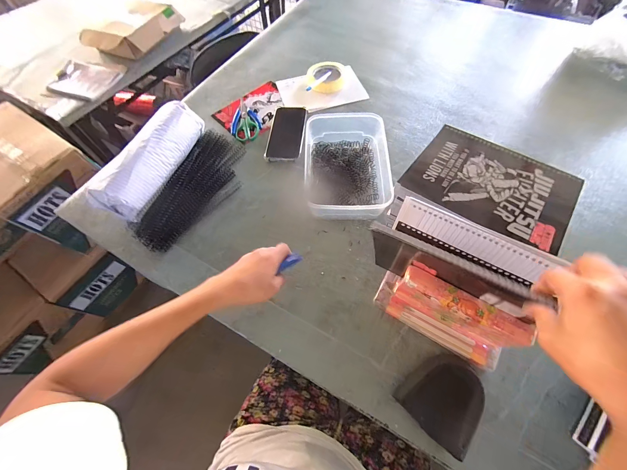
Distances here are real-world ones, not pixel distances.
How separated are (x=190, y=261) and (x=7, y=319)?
3.297ft

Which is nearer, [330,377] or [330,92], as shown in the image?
[330,377]

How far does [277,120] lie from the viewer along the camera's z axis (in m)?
0.640

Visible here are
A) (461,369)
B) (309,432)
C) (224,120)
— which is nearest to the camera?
(461,369)

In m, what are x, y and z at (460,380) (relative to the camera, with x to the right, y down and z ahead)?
(0.205, 0.203, 0.369)

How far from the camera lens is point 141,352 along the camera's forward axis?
314 mm

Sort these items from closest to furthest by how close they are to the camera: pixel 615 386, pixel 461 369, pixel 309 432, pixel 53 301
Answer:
pixel 615 386
pixel 461 369
pixel 309 432
pixel 53 301

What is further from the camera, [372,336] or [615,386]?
[372,336]

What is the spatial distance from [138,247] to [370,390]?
0.465 metres

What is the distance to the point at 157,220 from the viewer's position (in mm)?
506

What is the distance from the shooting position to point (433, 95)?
2.206 ft

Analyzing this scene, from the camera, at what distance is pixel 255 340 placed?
0.427 meters

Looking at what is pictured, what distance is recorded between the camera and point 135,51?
1.031 meters

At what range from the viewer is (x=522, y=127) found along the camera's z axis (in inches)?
24.55

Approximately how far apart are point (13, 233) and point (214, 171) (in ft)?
3.596

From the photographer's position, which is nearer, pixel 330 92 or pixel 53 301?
pixel 330 92

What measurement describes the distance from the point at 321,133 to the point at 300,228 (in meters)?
0.223

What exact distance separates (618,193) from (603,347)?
23.10 inches

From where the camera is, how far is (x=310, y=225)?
1.698 ft

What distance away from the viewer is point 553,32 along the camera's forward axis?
32.99 inches

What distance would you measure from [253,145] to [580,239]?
696 mm

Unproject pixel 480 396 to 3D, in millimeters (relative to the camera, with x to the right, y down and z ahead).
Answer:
(223, 216, 354)

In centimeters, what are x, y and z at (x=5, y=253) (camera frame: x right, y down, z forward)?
(-122.6, 7.5, 105.3)
